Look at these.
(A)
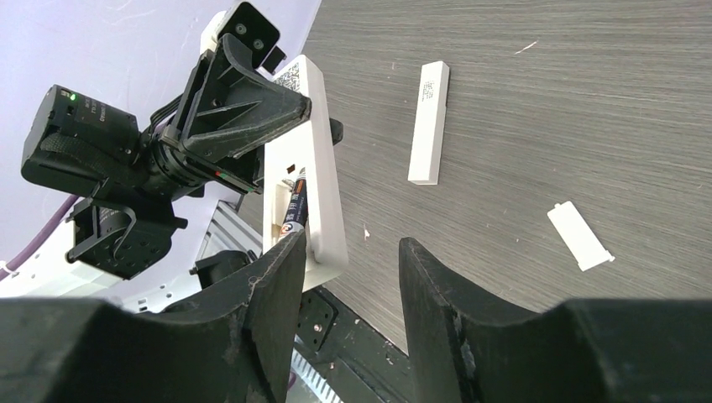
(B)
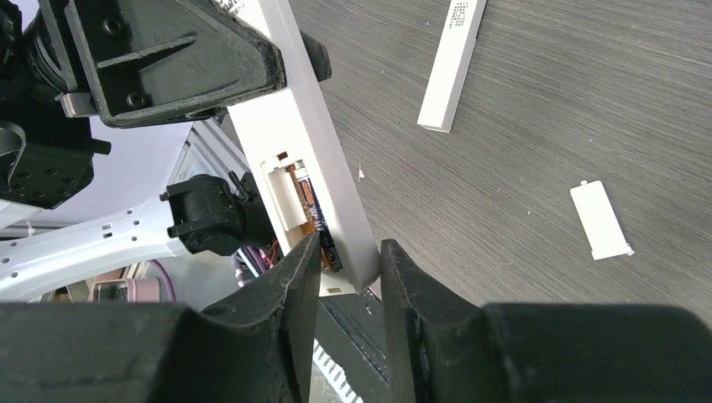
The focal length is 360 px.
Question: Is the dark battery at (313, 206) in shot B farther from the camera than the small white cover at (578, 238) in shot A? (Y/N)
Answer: N

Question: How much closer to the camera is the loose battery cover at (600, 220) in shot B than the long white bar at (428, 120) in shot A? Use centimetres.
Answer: 14.2 centimeters

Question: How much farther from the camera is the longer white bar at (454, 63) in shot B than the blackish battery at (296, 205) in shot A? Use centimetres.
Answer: 19.1 centimeters

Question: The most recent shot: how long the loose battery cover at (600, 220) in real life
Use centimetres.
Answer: Approximately 6.5 centimeters

